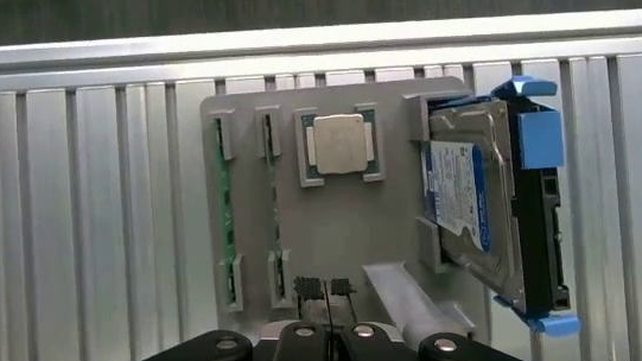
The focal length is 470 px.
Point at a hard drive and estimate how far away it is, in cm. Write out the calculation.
Position in the image: (493, 153)
Edge pixels: (489, 97), (498, 294)
Span in the image = sqrt((498 - 489)^2 + (294 - 97)^2) = 197 px
Physical span: about 10.2 cm
Distance from the camera = focal length * physical span / span in the image = 470 * 10.2 / 197 = 24.3 cm
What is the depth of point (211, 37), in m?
0.373
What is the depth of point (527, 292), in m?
0.217
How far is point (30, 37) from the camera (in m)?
1.186
